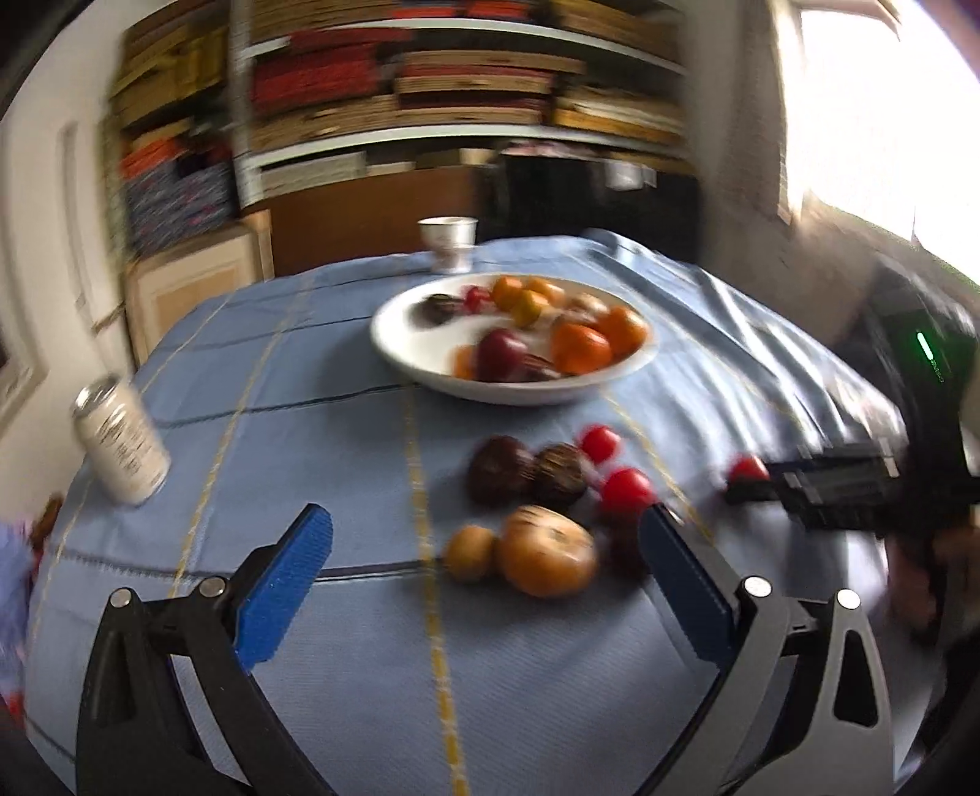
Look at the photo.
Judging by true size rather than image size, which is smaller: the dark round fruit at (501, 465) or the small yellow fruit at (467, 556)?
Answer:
The small yellow fruit.
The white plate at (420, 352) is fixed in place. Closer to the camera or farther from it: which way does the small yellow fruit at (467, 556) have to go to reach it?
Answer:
Farther.
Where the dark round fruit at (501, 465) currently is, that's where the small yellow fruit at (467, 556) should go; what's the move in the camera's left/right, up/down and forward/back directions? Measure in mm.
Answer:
17 millimetres right, 37 millimetres up and 42 millimetres forward.
